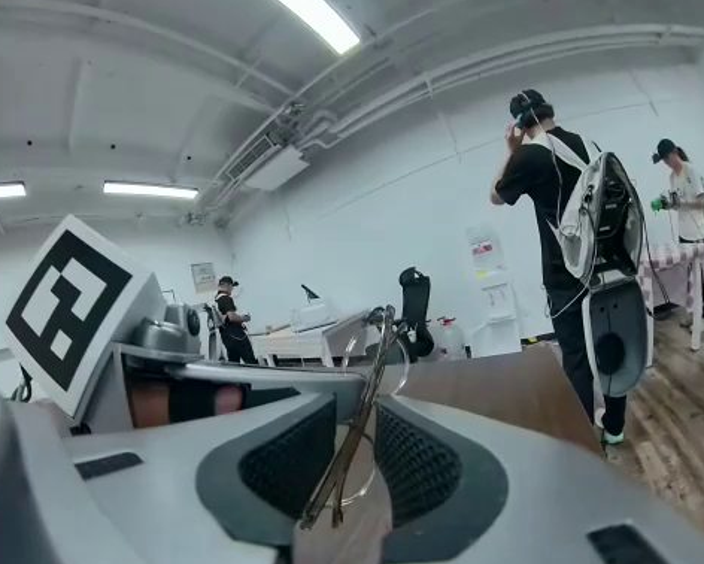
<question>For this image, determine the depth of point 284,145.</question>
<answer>8.1 ft</answer>
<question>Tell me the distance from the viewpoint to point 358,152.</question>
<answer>8.7 ft</answer>
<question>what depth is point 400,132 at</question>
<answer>7.8 ft</answer>
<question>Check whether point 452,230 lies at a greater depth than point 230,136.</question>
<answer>No</answer>
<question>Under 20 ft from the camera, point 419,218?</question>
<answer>Yes</answer>
